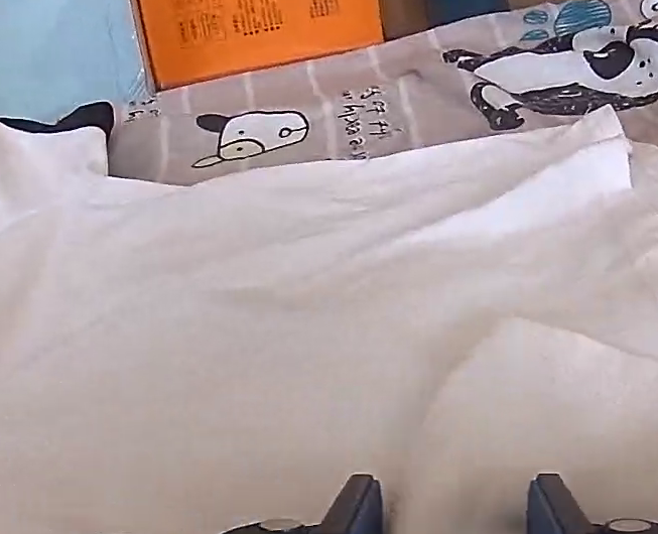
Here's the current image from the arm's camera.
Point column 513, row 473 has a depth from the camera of 13.8 centimetres.
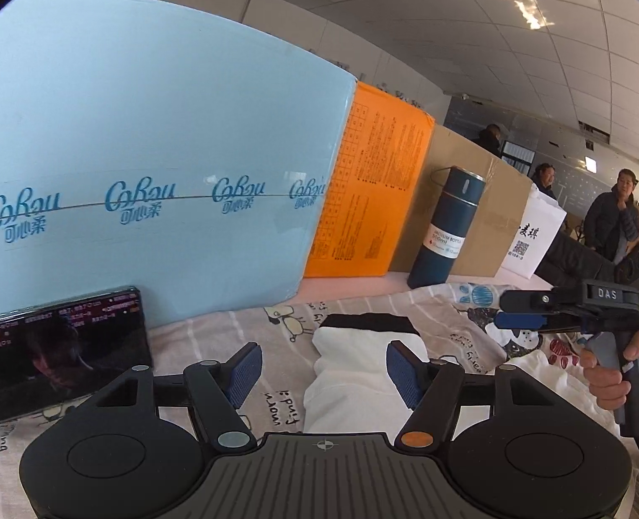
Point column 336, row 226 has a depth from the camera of 45.6 centimetres.
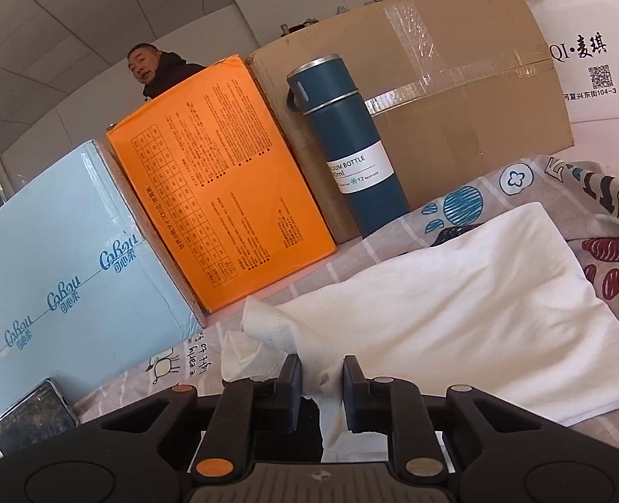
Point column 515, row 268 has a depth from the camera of 21.1 centimetres.
